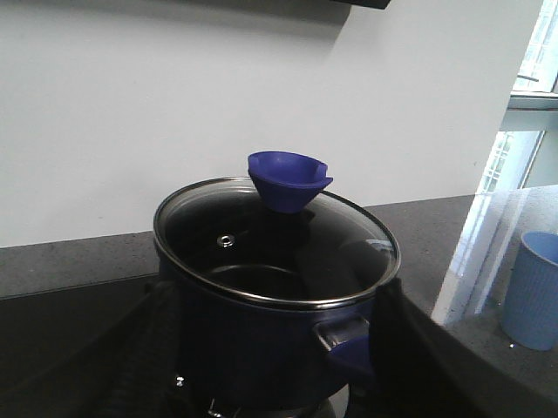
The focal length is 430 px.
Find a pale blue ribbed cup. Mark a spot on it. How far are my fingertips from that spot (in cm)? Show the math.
Where the fingertips would meet: at (278, 313), depth ≈ 11.6 cm
Pale blue ribbed cup: at (529, 318), depth ≈ 45.1 cm
Ahead = object depth − fingertip depth = 45.1 − 11.6 = 33.5 cm
Right of the fingertips ≈ 26.0 cm
Down from the fingertips ≈ 9.8 cm
Total distance = √(ahead² + right² + down²) = √(33.5² + 26.0² + 9.8²) = 43.5 cm
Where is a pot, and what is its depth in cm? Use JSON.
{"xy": [277, 286], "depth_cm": 24.1}
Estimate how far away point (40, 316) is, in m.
0.401
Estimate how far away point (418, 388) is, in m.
0.078
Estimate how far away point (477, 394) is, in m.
0.065
